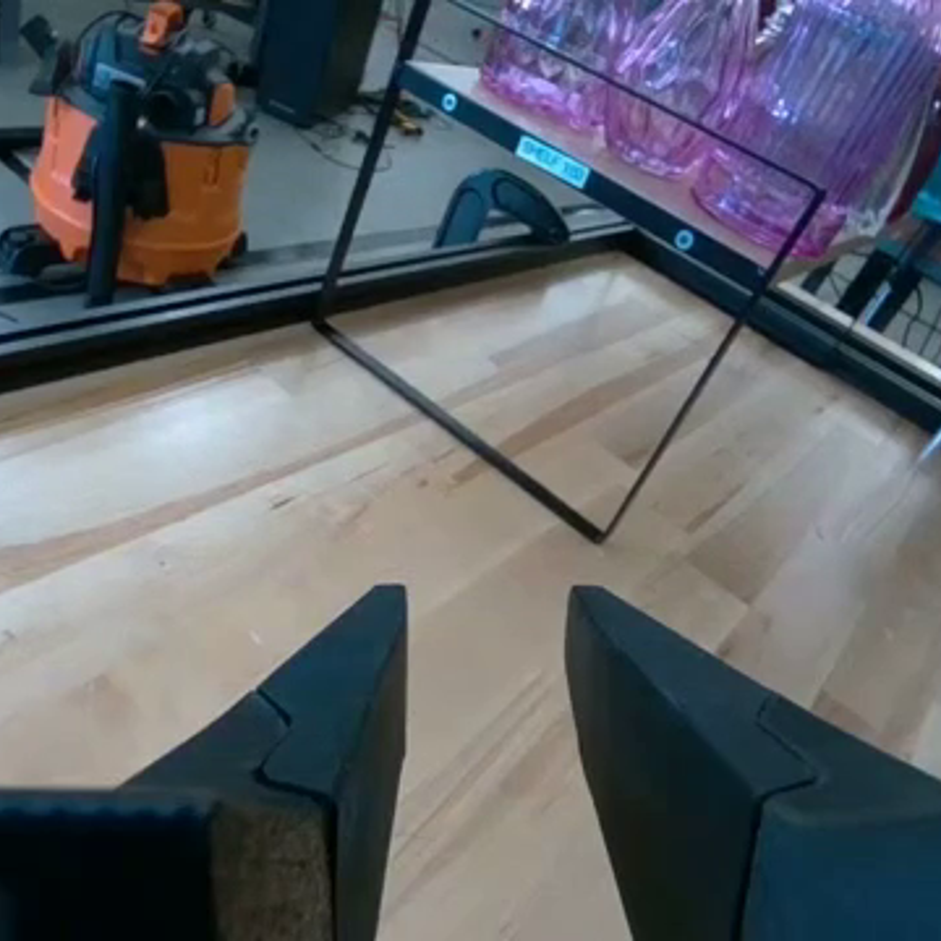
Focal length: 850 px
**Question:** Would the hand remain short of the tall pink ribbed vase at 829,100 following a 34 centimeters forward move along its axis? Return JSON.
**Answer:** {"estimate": false}

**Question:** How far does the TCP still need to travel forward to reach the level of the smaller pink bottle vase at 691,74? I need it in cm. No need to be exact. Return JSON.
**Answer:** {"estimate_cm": 30}

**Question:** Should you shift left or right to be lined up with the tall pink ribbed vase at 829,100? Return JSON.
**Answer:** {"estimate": "right"}

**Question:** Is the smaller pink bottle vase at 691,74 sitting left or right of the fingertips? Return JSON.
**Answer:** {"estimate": "right"}

